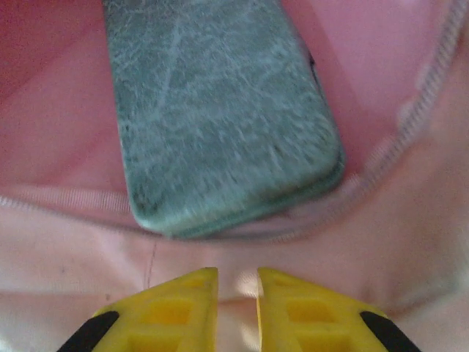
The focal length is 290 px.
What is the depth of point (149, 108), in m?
0.10
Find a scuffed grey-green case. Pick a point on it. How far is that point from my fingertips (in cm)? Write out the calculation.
Where the fingertips would meet: at (238, 281), depth ≈ 9.3 cm
Scuffed grey-green case: at (230, 141), depth ≈ 8.7 cm
Ahead = object depth - fingertip depth = 8.7 - 9.3 = -0.6 cm
Right of the fingertips ≈ -0.3 cm
Down from the fingertips ≈ -4.5 cm
Straight-line distance = √(ahead² + right² + down²) = √((-0.6)² + (-0.3)² + (-4.5)²) = 4.5 cm
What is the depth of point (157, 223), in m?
0.09
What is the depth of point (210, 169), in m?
0.09
